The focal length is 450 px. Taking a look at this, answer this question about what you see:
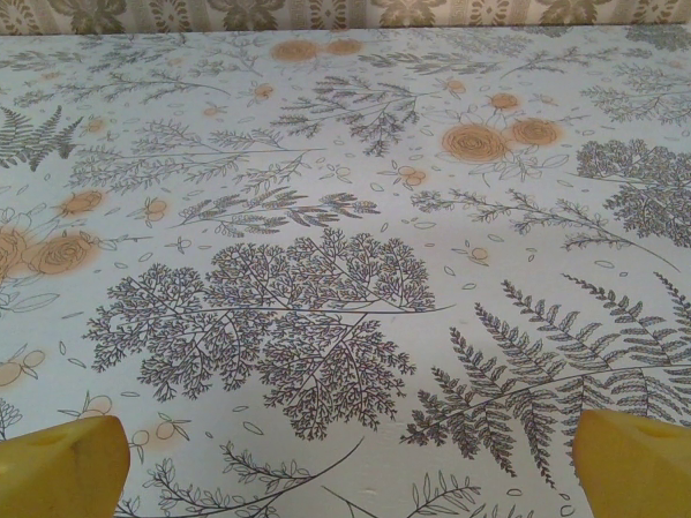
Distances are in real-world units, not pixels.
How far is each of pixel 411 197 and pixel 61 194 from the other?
202 mm

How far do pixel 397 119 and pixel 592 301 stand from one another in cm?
16.9

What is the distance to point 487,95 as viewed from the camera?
31.8 cm

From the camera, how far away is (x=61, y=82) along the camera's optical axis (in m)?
0.35

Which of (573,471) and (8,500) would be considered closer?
(8,500)

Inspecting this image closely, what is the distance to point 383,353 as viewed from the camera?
0.19 m

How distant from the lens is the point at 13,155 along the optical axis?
28.8 cm

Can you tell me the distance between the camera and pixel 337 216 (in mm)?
242

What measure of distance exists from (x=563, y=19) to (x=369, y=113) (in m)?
0.23

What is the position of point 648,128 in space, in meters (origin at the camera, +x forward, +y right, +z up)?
(0.287, 0.195, 0.084)

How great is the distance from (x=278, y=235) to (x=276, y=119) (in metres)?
0.11

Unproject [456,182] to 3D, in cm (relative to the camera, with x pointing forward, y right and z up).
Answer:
(25.7, 6.3, 4.3)

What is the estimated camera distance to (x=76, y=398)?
178 mm

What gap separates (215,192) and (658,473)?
23.7cm

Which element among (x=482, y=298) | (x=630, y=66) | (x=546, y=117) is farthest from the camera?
(x=630, y=66)

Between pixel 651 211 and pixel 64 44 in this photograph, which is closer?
pixel 651 211

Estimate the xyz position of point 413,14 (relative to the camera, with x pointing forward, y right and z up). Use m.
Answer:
(0.399, 0.060, 0.217)

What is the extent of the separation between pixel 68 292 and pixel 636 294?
0.27 metres

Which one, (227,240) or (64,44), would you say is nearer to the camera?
(227,240)

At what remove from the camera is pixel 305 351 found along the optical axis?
0.19 metres

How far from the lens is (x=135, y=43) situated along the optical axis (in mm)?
392

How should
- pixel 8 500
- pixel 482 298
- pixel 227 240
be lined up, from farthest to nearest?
pixel 227 240, pixel 482 298, pixel 8 500

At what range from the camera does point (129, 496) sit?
0.15 meters
